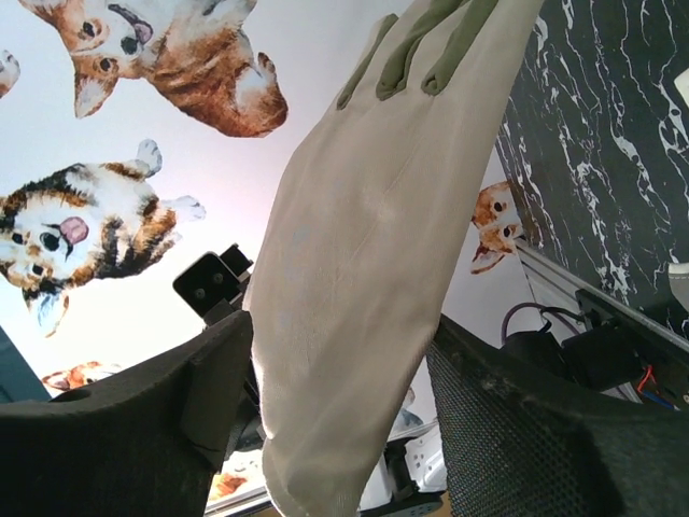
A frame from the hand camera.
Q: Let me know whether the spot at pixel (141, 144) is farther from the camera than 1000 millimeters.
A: no
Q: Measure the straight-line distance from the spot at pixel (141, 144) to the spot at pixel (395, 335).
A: 705 millimeters
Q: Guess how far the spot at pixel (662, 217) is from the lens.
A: 321 millimeters
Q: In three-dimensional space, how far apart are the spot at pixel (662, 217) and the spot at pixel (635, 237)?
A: 51 millimeters
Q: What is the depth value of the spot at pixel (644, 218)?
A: 345 millimeters
